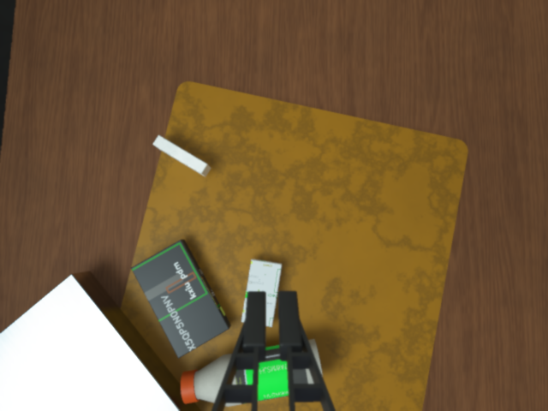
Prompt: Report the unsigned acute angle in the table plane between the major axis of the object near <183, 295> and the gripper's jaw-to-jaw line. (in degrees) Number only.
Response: 61

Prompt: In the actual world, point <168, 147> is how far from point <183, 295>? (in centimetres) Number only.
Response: 16.2

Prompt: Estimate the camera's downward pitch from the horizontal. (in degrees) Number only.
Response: 85

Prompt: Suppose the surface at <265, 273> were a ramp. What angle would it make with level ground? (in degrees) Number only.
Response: 0

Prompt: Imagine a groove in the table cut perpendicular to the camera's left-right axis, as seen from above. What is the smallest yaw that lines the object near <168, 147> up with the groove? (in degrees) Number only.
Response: 56

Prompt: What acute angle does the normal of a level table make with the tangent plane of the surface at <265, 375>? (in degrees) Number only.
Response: 76

